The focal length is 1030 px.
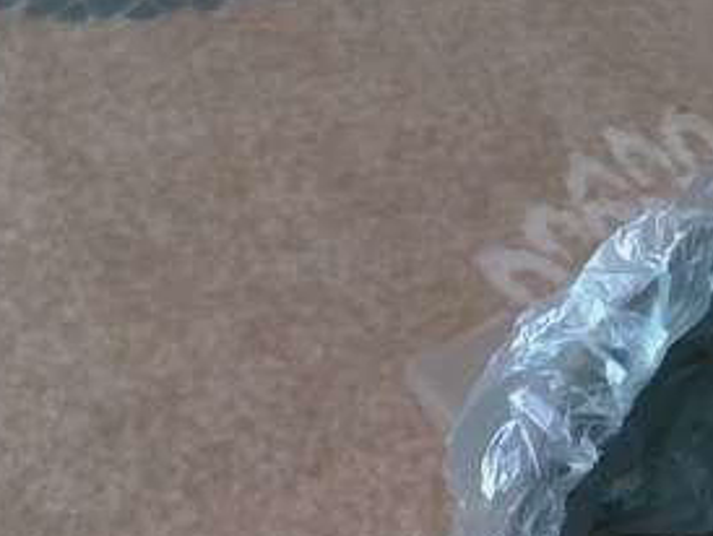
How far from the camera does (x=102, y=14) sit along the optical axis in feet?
2.198

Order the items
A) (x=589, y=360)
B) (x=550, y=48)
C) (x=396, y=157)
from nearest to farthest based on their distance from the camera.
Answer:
1. (x=589, y=360)
2. (x=396, y=157)
3. (x=550, y=48)

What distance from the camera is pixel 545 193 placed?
0.618 meters

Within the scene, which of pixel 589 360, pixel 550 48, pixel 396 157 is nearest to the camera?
pixel 589 360

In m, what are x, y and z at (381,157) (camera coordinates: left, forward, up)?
(-0.015, 0.622, 0.064)

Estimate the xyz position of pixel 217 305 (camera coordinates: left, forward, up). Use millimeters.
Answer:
(73, 549, -21)

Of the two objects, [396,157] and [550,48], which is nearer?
[396,157]

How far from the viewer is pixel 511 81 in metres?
0.671

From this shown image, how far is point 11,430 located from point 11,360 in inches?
1.57

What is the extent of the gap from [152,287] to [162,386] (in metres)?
0.061

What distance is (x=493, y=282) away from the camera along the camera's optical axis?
0.574 m

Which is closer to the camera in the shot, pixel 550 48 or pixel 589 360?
pixel 589 360

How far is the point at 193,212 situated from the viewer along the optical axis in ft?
1.917

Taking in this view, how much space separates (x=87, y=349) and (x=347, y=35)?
277 mm

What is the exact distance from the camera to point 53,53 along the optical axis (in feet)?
2.118

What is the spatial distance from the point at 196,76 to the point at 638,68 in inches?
11.28

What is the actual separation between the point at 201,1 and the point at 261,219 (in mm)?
178

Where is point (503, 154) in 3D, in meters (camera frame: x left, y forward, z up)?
(-0.090, 0.633, 0.067)

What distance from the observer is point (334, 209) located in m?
0.595

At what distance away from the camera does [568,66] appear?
2.248 ft

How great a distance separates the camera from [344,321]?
549 millimetres

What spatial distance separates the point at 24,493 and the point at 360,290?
20.1 cm
